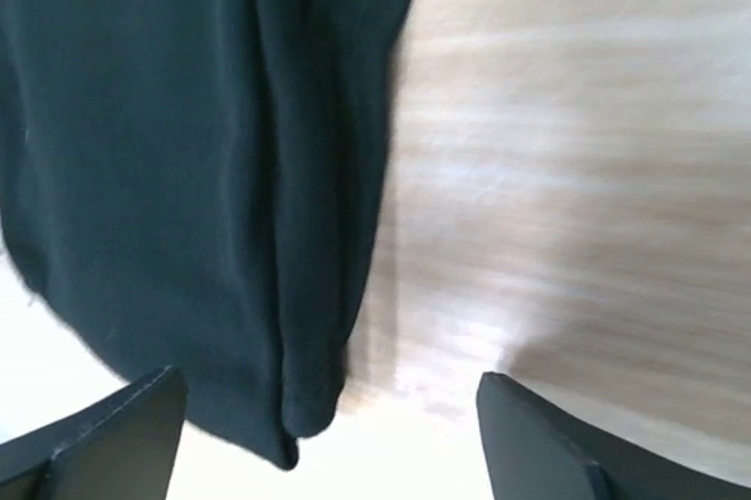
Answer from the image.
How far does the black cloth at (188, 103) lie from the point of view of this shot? 0.165 m from the camera.
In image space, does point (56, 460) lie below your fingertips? Yes.
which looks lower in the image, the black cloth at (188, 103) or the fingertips The fingertips are lower in the image.
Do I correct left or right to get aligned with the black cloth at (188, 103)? Left for the black cloth at (188, 103).
